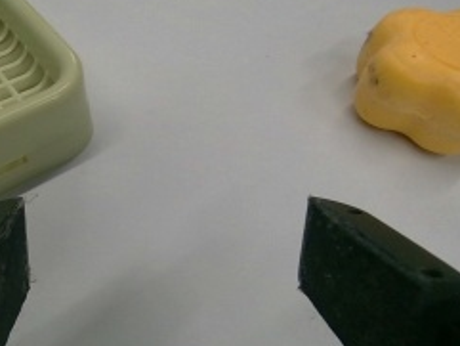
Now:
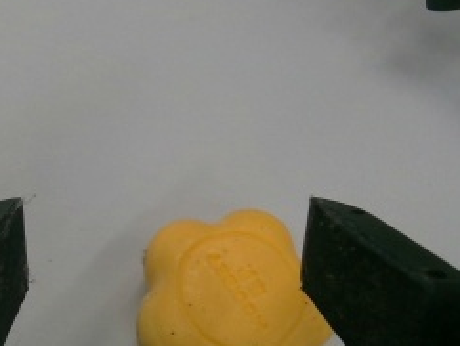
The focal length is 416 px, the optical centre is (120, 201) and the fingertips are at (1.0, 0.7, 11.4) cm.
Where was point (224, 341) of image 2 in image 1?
[456, 64]
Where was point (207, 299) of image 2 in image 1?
[440, 42]
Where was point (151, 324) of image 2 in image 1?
[391, 54]
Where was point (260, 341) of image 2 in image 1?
out of view
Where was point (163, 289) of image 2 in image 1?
[399, 39]
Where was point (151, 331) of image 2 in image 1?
[391, 58]
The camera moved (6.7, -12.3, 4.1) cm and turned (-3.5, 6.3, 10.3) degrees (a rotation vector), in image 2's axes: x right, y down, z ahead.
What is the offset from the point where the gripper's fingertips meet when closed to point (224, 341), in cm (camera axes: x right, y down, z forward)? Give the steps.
Match in image 1: (456, 64)
Lens distortion: small
Corrected for the turn = (456, 64) rotated by (3.5, -6.3, -10.3) degrees = (364, -5)
Parallax in y = -5 - 341 = -346 px
Pixels from centre = -5 - 201 = -206 px
Depth = (focal length * move down - pixels from centre * move ahead) / parallax = (416 * (-12.3) - (-206) * 4.1) / (-346) = (-5116.8 - (-844.6)) / (-346) = -4272.2 / (-346) = 12.3 cm
Right of the camera = (x - centre x) * depth / focal length = (224 - 120) * 12.3 / 416 = 3.1 cm
Down from the camera = (y - centre y) * depth / focal length = (341 - 201) * 12.3 / 416 = 4.1 cm
Offset = (right, down, depth) - fingertips = (3.1, 4.1, 12.3) - (1.0, 0.7, 11.4) = (2.1, 3.4, 0.9) cm
Is that point where the fingertips would close? no
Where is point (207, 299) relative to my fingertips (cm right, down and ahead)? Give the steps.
Match in image 1: (440, 42)
Lens distortion: small
Corrected for the turn = (440, 42) rotated by (3.5, -6.3, -10.3) degrees = (347, -24)
Parallax in y = -24 - 299 = -323 px
Pixels from centre = -24 - 201 = -225 px
Depth = (focal length * move down - pixels from centre * move ahead) / parallax = (416 * (-12.3) - (-225) * 4.1) / (-323) = (-5116.8 - (-922.5)) / (-323) = -4194.3 / (-323) = 13.0 cm
Right of the camera = (x - centre x) * depth / focal length = (207 - 120) * 13.0 / 416 = 2.7 cm
Down from the camera = (y - centre y) * depth / focal length = (299 - 201) * 13.0 / 416 = 3.1 cm
Offset = (right, down, depth) - fingertips = (2.7, 3.1, 13.0) - (1.0, 0.7, 11.4) = (1.7, 2.4, 1.6) cm
Is that point where the fingertips would close? no
